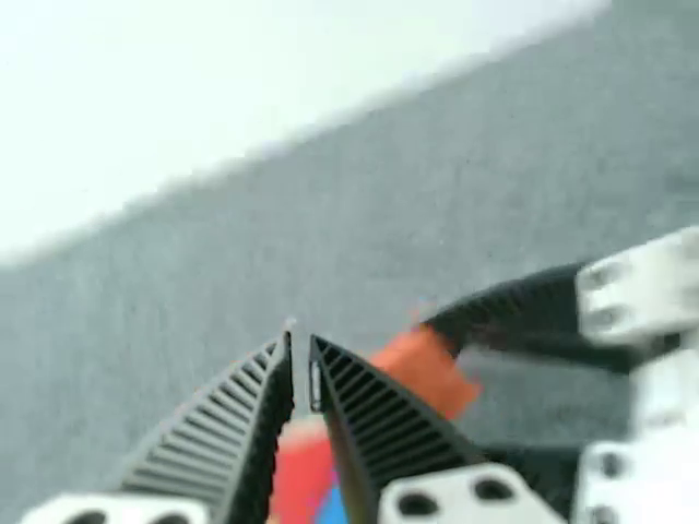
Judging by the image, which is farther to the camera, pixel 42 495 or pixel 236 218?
pixel 236 218

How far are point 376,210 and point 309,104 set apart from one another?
0.150 metres

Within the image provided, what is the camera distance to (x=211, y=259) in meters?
0.343

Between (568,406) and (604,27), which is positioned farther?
(604,27)

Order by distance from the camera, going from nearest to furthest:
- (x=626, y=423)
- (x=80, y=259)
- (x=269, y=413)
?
(x=269, y=413), (x=626, y=423), (x=80, y=259)

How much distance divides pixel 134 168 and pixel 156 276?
0.127 m

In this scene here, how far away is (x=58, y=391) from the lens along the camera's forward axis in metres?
0.303

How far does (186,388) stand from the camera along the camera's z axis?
11.34 inches

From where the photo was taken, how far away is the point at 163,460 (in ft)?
0.265

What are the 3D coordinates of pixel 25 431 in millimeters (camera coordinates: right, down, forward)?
(-191, 98, 291)

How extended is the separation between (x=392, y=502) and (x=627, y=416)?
0.727 ft

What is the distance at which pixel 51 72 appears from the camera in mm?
359

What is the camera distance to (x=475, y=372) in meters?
0.267

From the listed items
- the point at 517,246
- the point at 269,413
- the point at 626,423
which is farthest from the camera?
the point at 517,246

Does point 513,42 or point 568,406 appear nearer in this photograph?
point 568,406

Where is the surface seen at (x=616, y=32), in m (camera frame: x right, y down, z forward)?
(0.231, -0.202, 0.426)

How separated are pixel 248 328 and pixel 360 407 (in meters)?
0.222

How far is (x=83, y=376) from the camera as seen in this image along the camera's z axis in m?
0.306

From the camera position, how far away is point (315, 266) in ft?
1.061

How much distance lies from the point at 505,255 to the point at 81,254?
0.303 metres

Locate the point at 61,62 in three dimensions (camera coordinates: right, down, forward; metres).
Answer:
(-0.209, -0.148, 0.359)

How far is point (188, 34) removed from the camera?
386mm

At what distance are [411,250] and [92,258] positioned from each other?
23.4cm
